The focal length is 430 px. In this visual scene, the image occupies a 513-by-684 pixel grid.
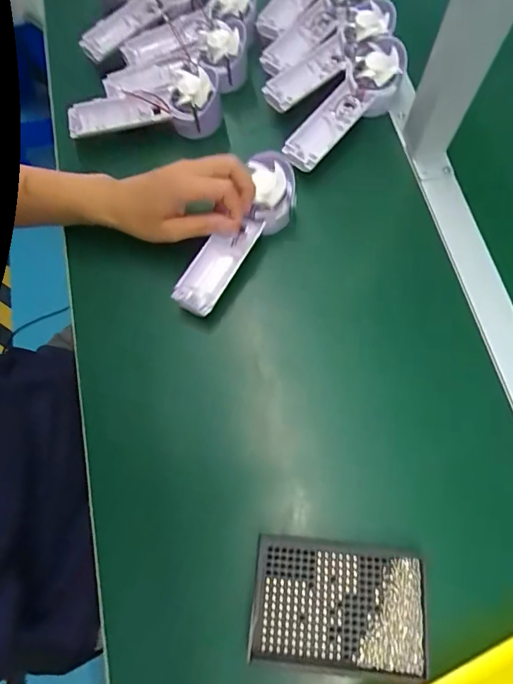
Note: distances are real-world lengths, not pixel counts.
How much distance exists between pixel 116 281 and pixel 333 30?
456 mm

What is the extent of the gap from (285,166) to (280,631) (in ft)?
1.339

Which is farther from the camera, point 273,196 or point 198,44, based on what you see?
point 198,44

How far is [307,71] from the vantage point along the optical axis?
47.9 centimetres

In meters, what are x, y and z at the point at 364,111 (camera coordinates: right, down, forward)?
(0.120, -0.254, 0.469)

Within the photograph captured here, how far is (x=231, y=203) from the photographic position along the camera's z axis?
0.394 metres

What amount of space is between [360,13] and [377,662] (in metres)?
0.617

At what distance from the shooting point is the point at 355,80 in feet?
1.512

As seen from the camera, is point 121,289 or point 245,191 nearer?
point 245,191

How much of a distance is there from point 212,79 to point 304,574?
0.494 meters

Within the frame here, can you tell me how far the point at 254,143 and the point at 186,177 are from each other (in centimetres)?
15.9

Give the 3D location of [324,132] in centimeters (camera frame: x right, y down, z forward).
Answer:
(7.5, -23.0, 46.6)

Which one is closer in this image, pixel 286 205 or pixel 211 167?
pixel 211 167

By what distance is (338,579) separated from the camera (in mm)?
345

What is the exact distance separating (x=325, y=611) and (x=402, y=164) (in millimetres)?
434

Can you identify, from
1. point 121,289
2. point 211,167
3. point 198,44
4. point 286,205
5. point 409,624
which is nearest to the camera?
point 409,624

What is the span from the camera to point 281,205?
1.402ft

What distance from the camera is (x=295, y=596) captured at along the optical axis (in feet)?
1.129

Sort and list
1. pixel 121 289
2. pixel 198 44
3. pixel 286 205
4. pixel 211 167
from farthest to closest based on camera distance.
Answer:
1. pixel 121 289
2. pixel 198 44
3. pixel 286 205
4. pixel 211 167

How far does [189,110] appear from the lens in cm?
45.6

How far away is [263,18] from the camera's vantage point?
0.490 m

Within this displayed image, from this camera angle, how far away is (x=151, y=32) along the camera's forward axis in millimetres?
500

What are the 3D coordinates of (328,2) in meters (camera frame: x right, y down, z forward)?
(0.081, -0.386, 0.483)
